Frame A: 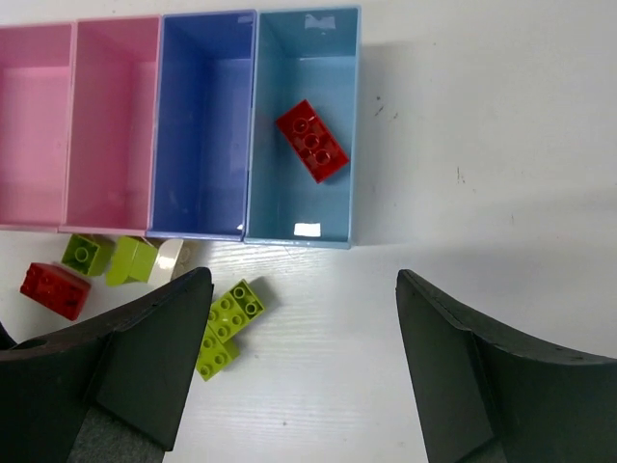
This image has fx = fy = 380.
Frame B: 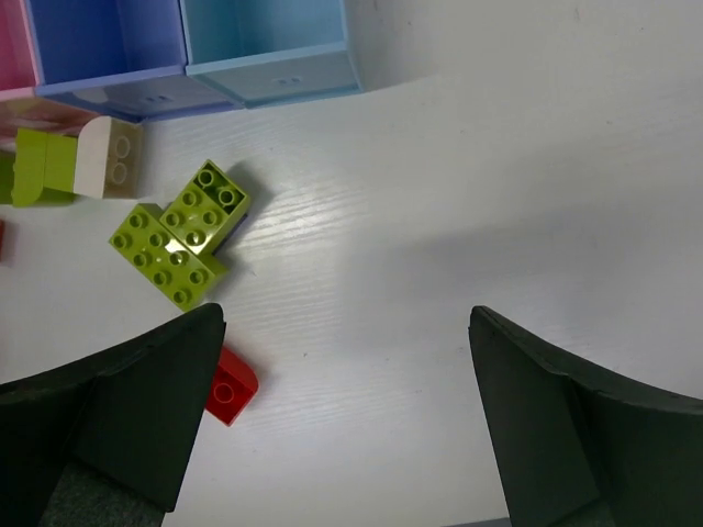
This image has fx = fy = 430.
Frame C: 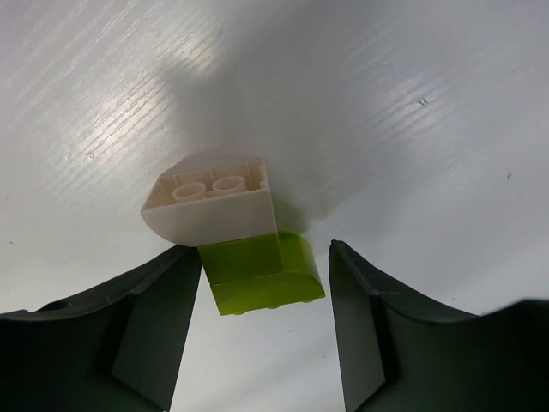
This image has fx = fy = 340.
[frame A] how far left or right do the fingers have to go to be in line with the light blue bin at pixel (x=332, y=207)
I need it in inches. 0.7 in to the right
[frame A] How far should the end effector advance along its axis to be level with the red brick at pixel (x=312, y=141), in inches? about 6.9 in
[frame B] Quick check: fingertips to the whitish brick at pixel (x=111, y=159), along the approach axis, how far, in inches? about 4.9 in
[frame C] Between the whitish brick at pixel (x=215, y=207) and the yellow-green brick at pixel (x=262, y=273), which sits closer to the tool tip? the yellow-green brick
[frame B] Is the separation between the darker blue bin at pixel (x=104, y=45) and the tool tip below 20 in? yes
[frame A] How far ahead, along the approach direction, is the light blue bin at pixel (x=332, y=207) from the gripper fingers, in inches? about 5.6 in
